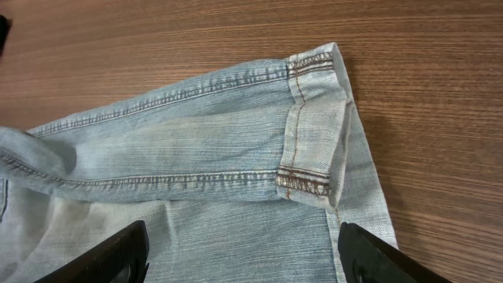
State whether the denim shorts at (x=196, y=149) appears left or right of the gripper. left
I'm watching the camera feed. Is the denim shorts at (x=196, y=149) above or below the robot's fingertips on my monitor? above
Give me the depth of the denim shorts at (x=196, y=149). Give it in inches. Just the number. 7.6
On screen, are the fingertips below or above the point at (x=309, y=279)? above
